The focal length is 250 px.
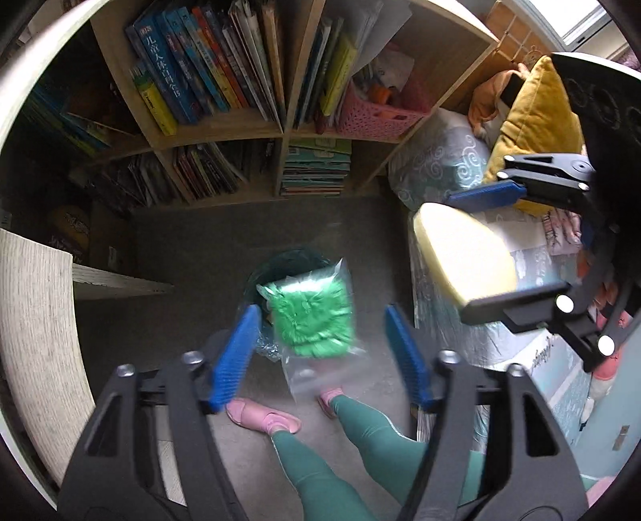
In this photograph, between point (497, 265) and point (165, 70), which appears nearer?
point (497, 265)

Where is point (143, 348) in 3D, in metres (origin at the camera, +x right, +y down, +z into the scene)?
(-0.581, 0.312, 0.601)

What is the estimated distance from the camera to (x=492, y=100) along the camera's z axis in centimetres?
42.4

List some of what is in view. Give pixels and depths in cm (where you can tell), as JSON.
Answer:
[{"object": "dark bin", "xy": [281, 261], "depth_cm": 53.4}, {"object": "green bag", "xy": [311, 311]}]

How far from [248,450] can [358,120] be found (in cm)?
100.9

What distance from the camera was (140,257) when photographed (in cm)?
65.5

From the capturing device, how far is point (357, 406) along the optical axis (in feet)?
1.76

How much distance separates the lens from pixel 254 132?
44.8 centimetres

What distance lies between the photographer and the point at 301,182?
730 millimetres

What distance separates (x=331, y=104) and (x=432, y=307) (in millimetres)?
575

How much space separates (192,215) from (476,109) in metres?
0.91

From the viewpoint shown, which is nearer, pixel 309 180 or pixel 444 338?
pixel 444 338

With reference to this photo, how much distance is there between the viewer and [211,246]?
73.1 centimetres

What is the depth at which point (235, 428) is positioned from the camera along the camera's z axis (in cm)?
62.4

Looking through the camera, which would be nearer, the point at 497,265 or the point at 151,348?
the point at 497,265

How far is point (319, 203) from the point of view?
85.2 centimetres

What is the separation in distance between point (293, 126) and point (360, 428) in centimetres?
66.6

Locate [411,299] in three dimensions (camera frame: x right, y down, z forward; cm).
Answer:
(33.2, 17.7, 87.0)
